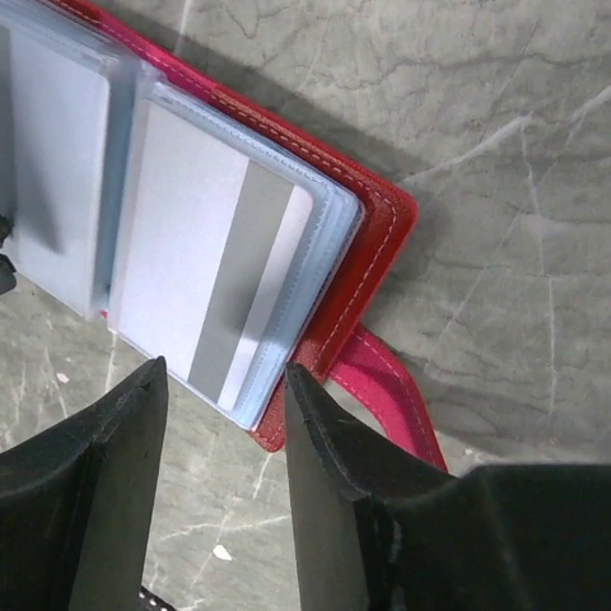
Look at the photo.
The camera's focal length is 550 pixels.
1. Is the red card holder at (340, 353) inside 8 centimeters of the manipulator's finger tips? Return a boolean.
true
